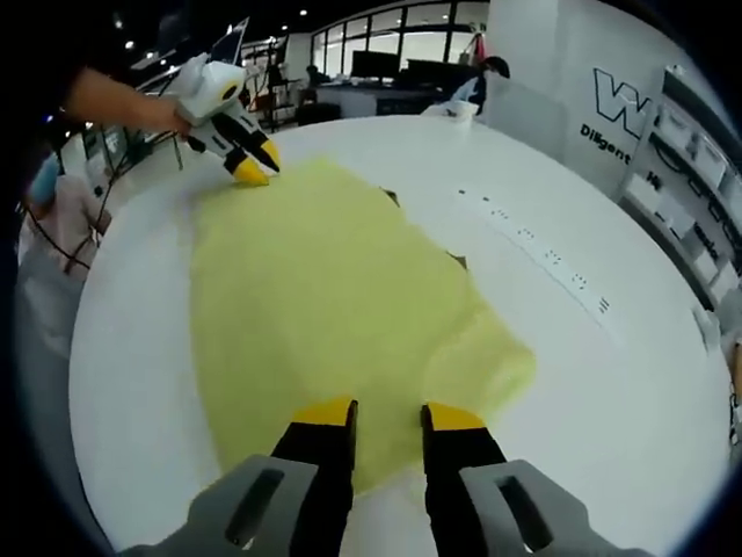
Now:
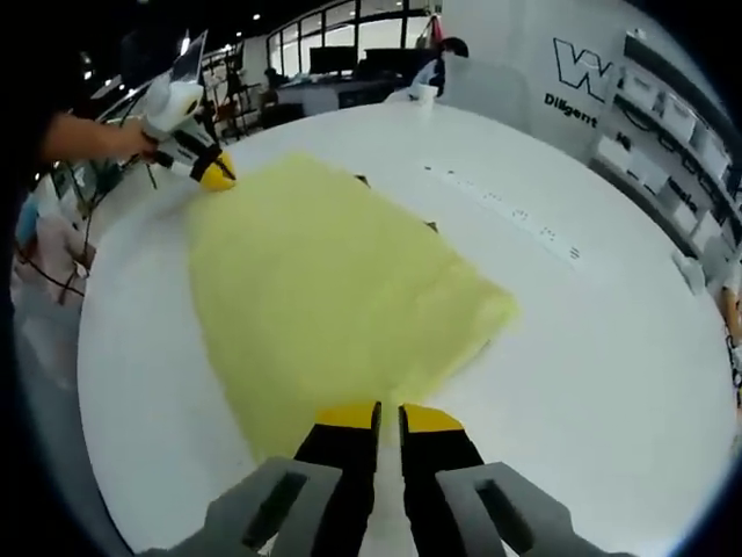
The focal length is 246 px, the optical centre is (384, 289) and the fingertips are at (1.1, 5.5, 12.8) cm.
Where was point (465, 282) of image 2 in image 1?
[489, 334]
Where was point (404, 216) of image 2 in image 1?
[431, 245]
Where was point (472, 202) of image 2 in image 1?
[504, 237]
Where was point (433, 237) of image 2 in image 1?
[460, 274]
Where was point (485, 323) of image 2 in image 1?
[500, 387]
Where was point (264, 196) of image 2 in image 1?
[288, 199]
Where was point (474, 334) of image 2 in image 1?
[488, 398]
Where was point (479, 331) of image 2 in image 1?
[493, 396]
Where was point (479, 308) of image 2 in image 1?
[499, 367]
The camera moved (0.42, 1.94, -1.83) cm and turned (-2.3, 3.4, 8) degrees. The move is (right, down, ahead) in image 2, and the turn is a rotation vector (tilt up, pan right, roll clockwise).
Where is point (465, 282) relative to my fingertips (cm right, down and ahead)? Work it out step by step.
Same point in image 1: (489, 334)
Lens distortion: too large to triangulate
Depth by eye ≈ 18.2 cm
Right of the camera ≈ 6.3 cm
Down from the camera ≈ -0.6 cm
From the fingertips = (right, down, depth) - fingertips = (6.3, -0.6, 18.2) - (1.1, 5.5, 12.8) = (5.2, -6.1, 5.4) cm
If I closed now, would that point be between the fingertips? no
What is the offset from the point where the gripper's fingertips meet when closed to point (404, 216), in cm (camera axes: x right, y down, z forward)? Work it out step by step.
Same point in image 1: (431, 245)
Lens distortion: too large to triangulate
Depth by eye ≈ 23.4 cm
Right of the camera ≈ 2.0 cm
Down from the camera ≈ -7.2 cm
From the fingertips = (right, down, depth) - fingertips = (2.0, -7.2, 23.4) - (1.1, 5.5, 12.8) = (0.9, -12.7, 10.6) cm
If I closed now, would that point be between the fingertips? no
